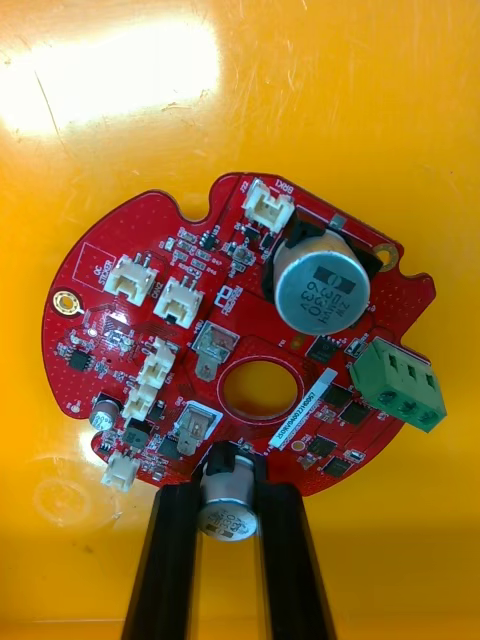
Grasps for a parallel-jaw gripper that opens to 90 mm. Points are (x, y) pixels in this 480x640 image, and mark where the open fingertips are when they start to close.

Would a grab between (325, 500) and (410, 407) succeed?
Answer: No

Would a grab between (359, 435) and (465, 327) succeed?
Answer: Yes

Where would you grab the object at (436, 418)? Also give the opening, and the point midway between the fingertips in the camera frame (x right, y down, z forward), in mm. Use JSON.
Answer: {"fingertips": [[355, 424], [434, 319]], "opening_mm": 35, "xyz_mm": [41, 16, 100]}

